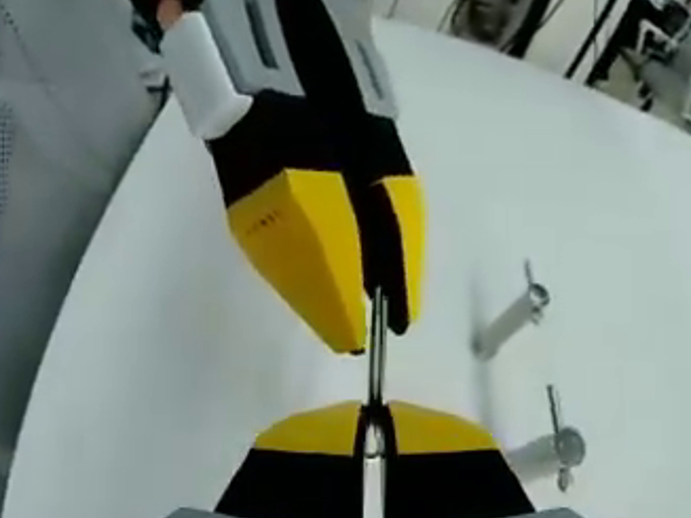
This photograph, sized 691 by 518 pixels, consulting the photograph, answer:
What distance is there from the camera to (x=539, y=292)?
0.689 ft

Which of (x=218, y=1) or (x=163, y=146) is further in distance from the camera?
(x=163, y=146)

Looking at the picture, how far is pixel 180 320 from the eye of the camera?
0.22 metres

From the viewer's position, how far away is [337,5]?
14.0 centimetres

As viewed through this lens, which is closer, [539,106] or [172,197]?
[172,197]

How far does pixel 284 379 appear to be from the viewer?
219mm

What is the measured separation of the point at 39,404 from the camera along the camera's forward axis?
17.3 cm

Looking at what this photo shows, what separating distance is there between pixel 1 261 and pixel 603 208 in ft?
1.58

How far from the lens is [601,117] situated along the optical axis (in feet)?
1.60

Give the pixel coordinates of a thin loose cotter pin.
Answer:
(377, 362)

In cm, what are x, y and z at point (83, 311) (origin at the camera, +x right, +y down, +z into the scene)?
(-13.8, 3.1, 20.7)

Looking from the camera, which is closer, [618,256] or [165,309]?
[165,309]

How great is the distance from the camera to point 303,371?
0.734ft

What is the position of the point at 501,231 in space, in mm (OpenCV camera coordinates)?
(115, -19, 317)

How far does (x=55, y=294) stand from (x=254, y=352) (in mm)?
146

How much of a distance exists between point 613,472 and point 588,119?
41.5 cm

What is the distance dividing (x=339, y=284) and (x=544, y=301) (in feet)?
0.47

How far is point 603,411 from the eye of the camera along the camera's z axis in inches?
9.67
